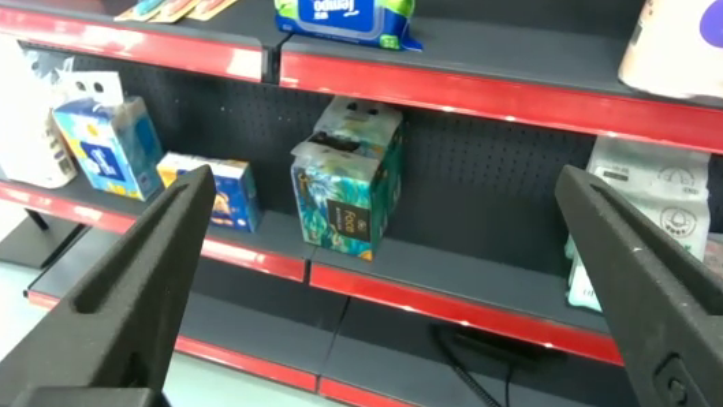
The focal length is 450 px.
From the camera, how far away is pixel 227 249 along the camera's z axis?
77.2cm

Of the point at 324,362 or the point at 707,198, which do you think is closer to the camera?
the point at 707,198

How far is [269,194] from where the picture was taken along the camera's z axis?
2.818 feet

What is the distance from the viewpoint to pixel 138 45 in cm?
54.4

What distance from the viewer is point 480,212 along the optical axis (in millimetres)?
849

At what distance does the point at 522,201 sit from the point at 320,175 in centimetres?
43.1

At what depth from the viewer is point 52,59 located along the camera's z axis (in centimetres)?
75.6

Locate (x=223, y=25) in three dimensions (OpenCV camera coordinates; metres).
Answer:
(-0.167, -0.216, 0.537)

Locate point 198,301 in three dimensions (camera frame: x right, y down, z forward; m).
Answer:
(-0.383, 0.230, 1.051)

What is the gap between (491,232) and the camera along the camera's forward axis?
32.06 inches

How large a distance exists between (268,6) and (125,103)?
13.30 inches

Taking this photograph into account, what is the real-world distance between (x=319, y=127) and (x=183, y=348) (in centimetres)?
60.1

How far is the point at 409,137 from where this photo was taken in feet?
2.832

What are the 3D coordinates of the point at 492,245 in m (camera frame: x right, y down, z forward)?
(0.231, 0.073, 0.794)

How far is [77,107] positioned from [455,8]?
0.635m

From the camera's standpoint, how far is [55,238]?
1.271 meters

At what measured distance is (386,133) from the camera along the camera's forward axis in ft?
2.368

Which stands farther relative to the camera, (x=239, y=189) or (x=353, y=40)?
(x=239, y=189)

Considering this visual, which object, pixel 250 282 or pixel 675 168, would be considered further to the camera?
pixel 250 282

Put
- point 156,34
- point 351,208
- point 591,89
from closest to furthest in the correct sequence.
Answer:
point 591,89
point 156,34
point 351,208

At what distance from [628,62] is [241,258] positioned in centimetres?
62.0

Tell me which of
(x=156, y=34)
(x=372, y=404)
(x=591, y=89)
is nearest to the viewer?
(x=591, y=89)

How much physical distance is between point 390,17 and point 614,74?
0.239 metres
